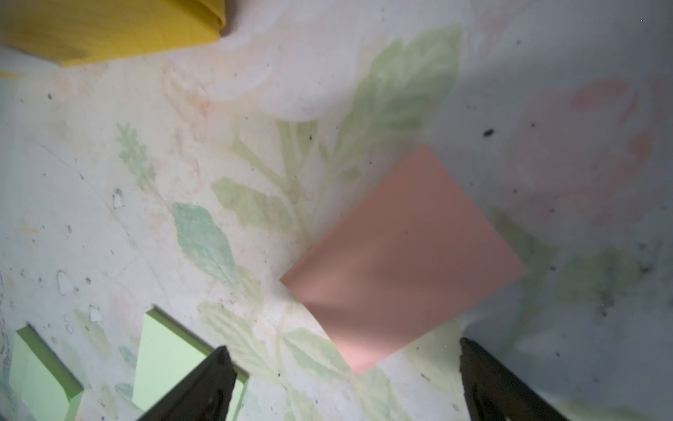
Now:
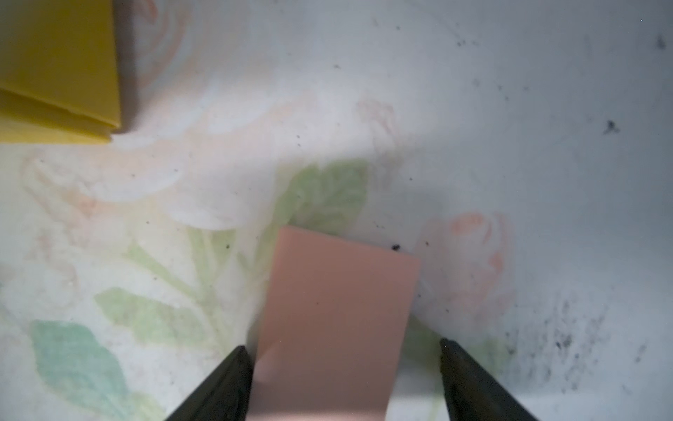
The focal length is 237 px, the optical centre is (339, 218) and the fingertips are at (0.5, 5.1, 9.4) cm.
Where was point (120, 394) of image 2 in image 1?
[229, 266]
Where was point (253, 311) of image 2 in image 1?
[332, 202]
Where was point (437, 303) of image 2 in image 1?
[539, 201]
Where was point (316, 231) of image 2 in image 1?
[396, 118]
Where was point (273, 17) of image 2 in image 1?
out of view
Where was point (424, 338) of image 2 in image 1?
[515, 243]
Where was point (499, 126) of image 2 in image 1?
out of view
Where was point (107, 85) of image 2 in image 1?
out of view
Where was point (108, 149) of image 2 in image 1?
[217, 52]
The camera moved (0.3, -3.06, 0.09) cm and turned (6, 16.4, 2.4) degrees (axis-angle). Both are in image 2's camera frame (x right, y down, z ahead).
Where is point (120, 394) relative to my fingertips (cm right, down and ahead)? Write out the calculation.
Match in image 1: (229, 266)
Lens distortion: small, but non-square pixels can throw off triangulation
Depth by eye ≈ 9.9 cm
Right of the camera ≈ -9.3 cm
Down from the camera ≈ 6.9 cm
Offset = (right, down, depth) - fingertips = (-9.3, 6.9, 9.9) - (0.5, 5.1, 9.4) = (-9.8, 1.8, 0.5) cm
Would closing now pinch that exact spot? no
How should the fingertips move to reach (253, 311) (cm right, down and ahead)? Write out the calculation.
Match in image 1: (332, 202)
Lens distortion: small, but non-square pixels can throw off triangulation
Depth by eye ≈ 9.6 cm
Right of the camera ≈ -3.5 cm
Down from the camera ≈ 3.5 cm
Offset = (right, down, depth) - fingertips = (-3.5, 3.5, 9.6) - (0.5, 5.1, 9.4) = (-4.0, -1.6, 0.2) cm
Would closing now pinch that exact spot? maybe
